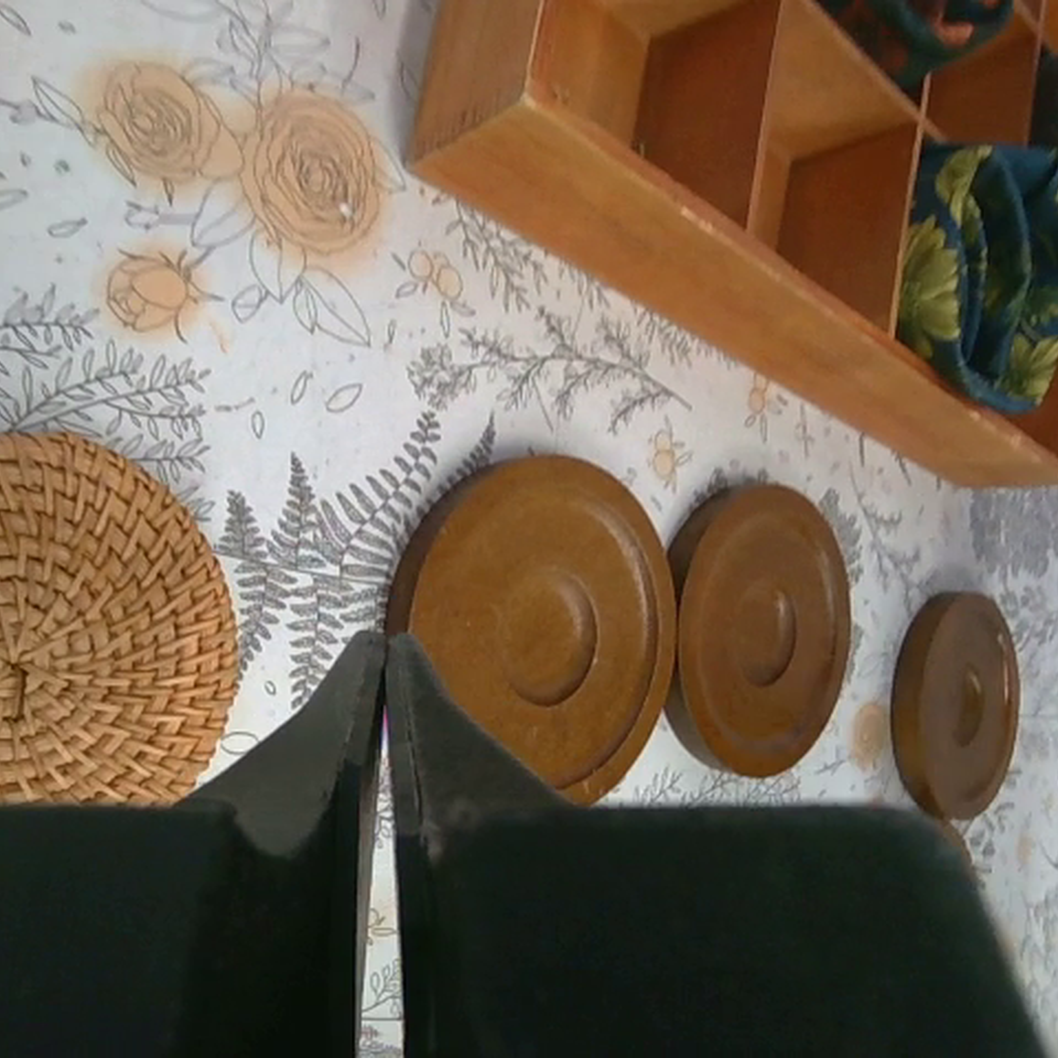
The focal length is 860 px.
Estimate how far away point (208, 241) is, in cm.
20.3
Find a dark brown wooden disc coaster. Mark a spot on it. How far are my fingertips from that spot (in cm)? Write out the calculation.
Where the fingertips would meet: pixel (380, 648), depth ≈ 14.9 cm
Dark brown wooden disc coaster: pixel (957, 666), depth ≈ 39.9 cm
Ahead = object depth − fingertip depth = 39.9 − 14.9 = 25.0 cm
Right of the fingertips ≈ 26.5 cm
Down from the fingertips ≈ 4.1 cm
Distance = √(ahead² + right² + down²) = √(25.0² + 26.5² + 4.1²) = 36.7 cm
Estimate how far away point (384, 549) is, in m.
0.233
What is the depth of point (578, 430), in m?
0.273
